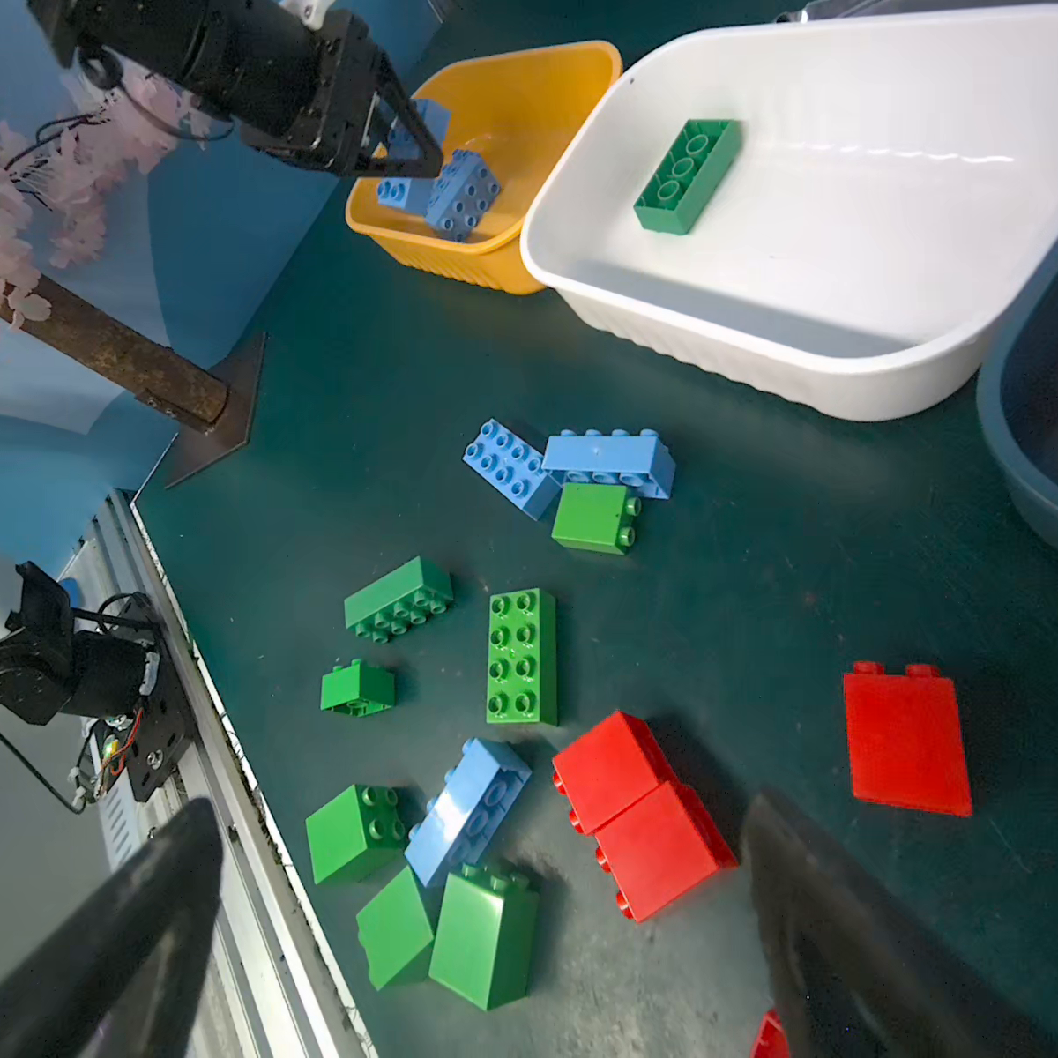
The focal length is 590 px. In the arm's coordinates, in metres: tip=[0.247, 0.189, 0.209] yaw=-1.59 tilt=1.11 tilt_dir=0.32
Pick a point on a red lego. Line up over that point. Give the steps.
Red lego: pixel (902, 711)
Spot straight below the gripper: (722, 847)
Gap right in the image ≈ 0.068 m
Gap up in the image ≈ 0.035 m
Image right, in the arm's axes = (cos(yaw), sin(yaw)) = (cos(-1.59), sin(-1.59)) = (-0.019, -1.000)
Image up, in the arm's axes = (-sin(yaw), cos(yaw)) = (1.000, -0.019)
Move = gap right × image right + gap up × image up = 0.068 × (-0.019, -1.000) + 0.035 × (1.000, -0.019) = (0.034, -0.069) m
Goal = tip + move = (0.247, 0.189) + (0.034, -0.069) = (0.281, 0.120) m
Distance to move = √(0.034² + (-0.069)²) = 0.077 m
Lined up before the move (within 0.02 m)? 0.077 ≥ 0.02, so no
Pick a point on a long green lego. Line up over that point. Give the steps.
Long green lego: pixel (408, 597)
Spot straight below the gripper: (722, 847)
Gap right in the image ≈ -0.156 m
Gap up in the image ≈ 0.126 m
Image right, in the arm's axes = (cos(yaw), sin(yaw)) = (cos(-1.59), sin(-1.59)) = (-0.019, -1.000)
Image up, in the arm's axes = (-sin(yaw), cos(yaw)) = (1.000, -0.019)
Move = gap right × image right + gap up × image up = -0.156 × (-0.019, -1.000) + 0.126 × (1.000, -0.019) = (0.129, 0.154) m
Goal = tip + move = (0.247, 0.189) + (0.129, 0.154) = (0.376, 0.343) m
Distance to move = √(0.129² + 0.154²) = 0.201 m
Lined up before the move (within 0.02 m)? 0.201 ≥ 0.02, so no
